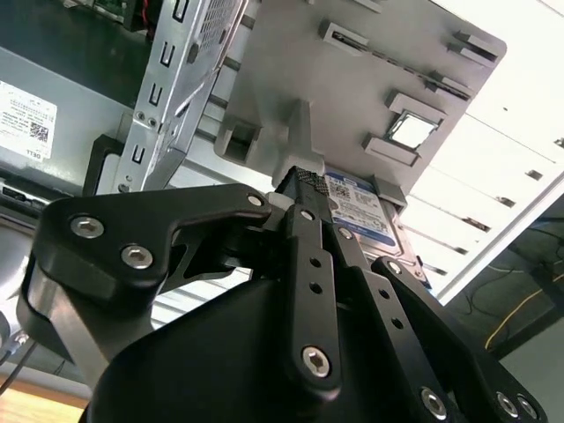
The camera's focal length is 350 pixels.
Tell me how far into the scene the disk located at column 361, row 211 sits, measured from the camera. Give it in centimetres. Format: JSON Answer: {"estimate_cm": 31.3}
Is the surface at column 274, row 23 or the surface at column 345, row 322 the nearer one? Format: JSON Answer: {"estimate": "surface at column 345, row 322"}
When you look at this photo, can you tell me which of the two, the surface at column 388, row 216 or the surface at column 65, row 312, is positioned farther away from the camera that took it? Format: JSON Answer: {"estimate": "surface at column 388, row 216"}
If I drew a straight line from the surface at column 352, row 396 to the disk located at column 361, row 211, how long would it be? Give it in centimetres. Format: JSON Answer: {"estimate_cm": 25.6}
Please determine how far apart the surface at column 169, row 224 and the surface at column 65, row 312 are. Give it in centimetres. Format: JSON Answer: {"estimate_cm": 2.8}
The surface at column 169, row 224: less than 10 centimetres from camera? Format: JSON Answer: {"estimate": true}
